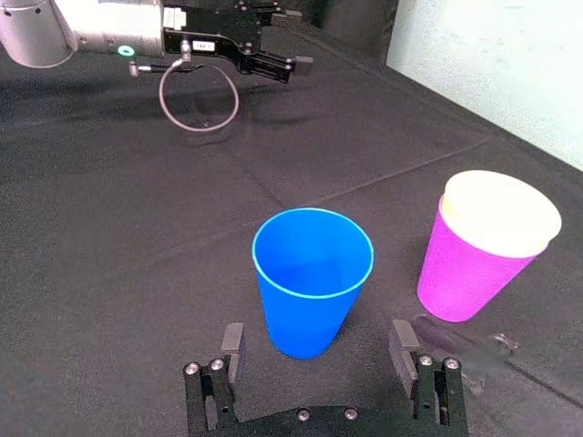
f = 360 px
[INFO] the blue cup length estimate: 8.5 centimetres
[INFO] the blue cup est. width: 5.8 centimetres
[INFO] line length the blue cup near column 312, row 254 to the white label near column 203, row 45: 25.7 centimetres
[INFO] deeper object, the blue cup vs the white label near column 203, row 45: the white label
